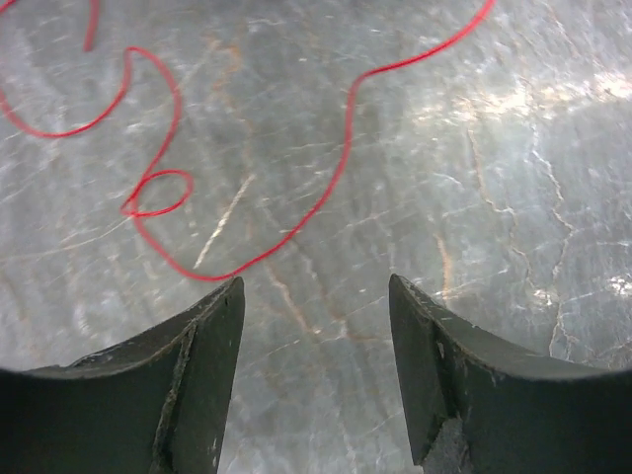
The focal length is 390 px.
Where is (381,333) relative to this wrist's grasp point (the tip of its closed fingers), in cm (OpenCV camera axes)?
(3.8, 3.7, 8.0)

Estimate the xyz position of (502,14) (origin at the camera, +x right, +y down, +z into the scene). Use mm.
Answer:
(101, -125, 214)

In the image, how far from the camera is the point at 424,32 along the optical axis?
22.2cm

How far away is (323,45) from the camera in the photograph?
234 millimetres

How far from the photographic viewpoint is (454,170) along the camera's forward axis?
0.723ft

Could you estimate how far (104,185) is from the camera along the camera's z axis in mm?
264

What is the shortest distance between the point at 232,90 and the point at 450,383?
0.223m

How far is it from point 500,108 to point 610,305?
0.403 ft

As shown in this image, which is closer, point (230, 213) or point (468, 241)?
point (468, 241)

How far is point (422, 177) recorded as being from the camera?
224 mm

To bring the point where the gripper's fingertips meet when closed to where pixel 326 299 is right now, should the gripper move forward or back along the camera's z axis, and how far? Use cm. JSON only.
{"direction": "forward", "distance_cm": 8.6}

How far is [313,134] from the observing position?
236 millimetres

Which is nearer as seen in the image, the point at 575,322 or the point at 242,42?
the point at 575,322

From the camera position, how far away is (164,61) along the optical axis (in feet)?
0.833

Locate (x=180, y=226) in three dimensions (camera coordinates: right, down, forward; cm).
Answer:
(-9.3, -0.7, 25.3)

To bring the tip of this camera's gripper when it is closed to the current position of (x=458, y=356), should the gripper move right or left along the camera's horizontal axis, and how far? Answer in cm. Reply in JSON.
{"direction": "right", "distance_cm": 3.0}

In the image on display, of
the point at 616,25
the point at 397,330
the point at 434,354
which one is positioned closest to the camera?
the point at 434,354

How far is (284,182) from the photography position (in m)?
0.239

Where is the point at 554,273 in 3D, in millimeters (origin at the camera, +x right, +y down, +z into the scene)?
(128, 19, 211)

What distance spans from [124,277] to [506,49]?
27.5 centimetres

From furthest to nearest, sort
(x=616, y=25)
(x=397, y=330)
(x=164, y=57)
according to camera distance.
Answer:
(x=164, y=57)
(x=616, y=25)
(x=397, y=330)

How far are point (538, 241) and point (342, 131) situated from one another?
0.128m

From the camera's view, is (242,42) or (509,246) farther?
(242,42)

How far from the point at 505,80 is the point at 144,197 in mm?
233

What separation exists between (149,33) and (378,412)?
0.284 m

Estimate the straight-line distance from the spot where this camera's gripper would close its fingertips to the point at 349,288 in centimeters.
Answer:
8.6

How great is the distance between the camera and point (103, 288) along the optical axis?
0.265 metres
